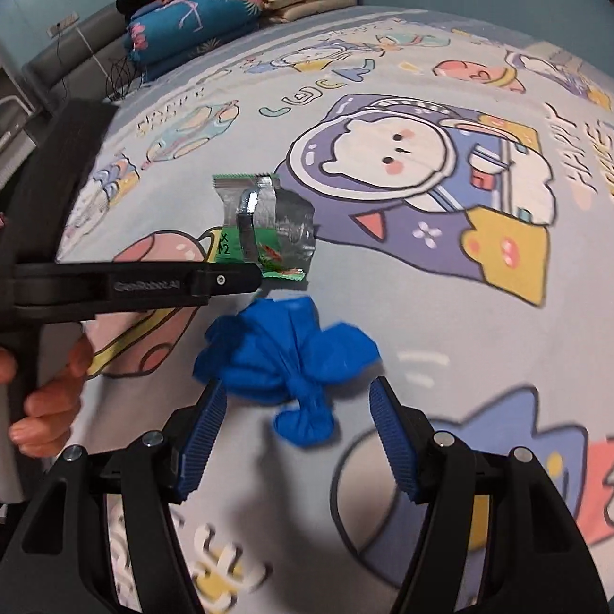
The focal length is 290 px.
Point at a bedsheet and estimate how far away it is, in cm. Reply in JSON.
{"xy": [441, 330], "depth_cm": 15.3}
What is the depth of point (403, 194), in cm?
20.4
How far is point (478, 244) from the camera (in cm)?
16.8
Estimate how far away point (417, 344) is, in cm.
15.4
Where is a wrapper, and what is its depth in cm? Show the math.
Pixel: (266, 221)
Edge pixels: (221, 229), (313, 226)
Size in pixels = √((313 − 221)² + (229 − 226)²) = 92 px
Physical size ≈ 5.9 cm
Depth = focal length × physical size ÷ size in pixels = 290 × 5.9 ÷ 92 = 18.6 cm
